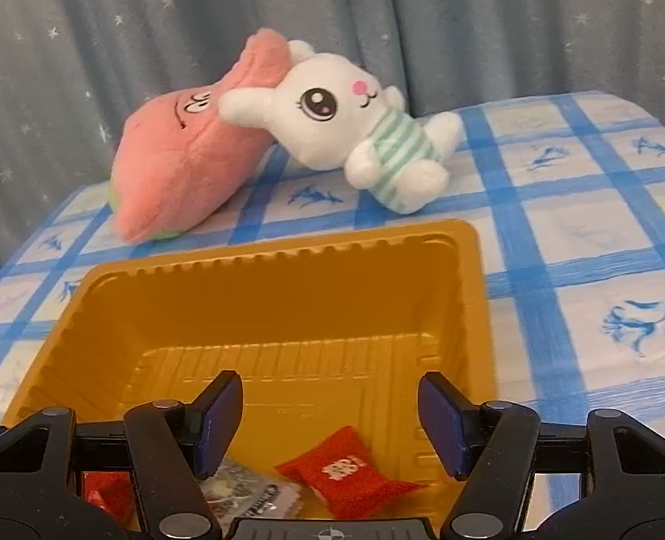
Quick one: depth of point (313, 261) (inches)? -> 11.5 inches
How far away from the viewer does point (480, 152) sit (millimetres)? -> 477 millimetres
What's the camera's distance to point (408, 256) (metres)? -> 0.280 metres
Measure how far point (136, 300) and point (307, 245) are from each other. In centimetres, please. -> 13.6 centimetres
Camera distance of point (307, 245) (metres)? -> 0.293 metres
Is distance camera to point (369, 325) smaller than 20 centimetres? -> No
